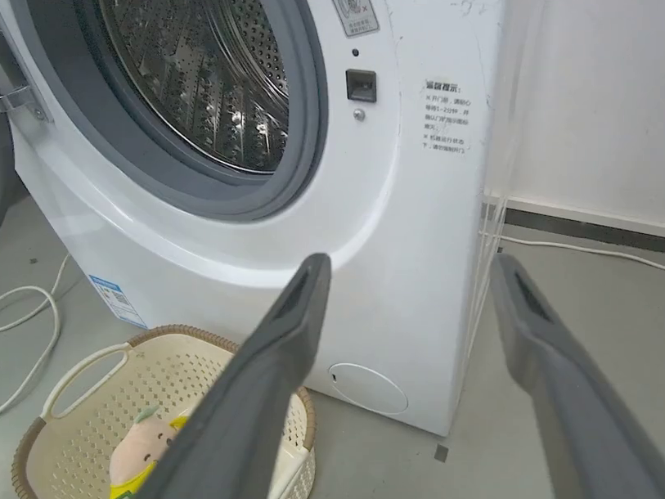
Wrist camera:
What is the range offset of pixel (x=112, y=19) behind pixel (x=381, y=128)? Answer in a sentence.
The difference in camera distance, pixel (x=112, y=19) minus pixel (x=381, y=128), is 187 mm.
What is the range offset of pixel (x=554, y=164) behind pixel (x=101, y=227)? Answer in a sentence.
The difference in camera distance, pixel (x=554, y=164) minus pixel (x=101, y=227), is 127 mm.
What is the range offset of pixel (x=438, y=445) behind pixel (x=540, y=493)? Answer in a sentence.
The difference in camera distance, pixel (x=438, y=445) minus pixel (x=540, y=493), is 78 mm.
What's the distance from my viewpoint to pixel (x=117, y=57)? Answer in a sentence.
Along the camera's viewing axis, pixel (x=117, y=57) is 534 mm out.
